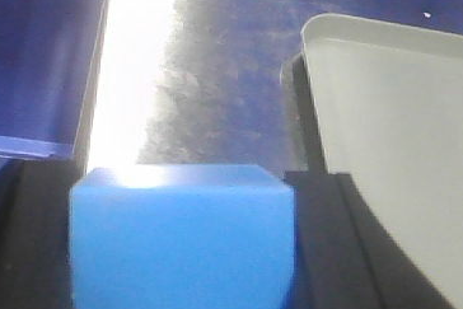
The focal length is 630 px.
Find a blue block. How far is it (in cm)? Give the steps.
Pixel: (181, 249)
Edge pixels: (74, 287), (289, 287)
Apparent span = 289 − 74 = 215 px
Physical span ≈ 3.2 cm
Distance = focal length × physical span / apparent span = 630 × 3.2 / 215 = 9.4 cm
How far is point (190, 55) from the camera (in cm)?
40.8
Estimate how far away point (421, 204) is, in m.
0.36
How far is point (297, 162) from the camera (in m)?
0.37
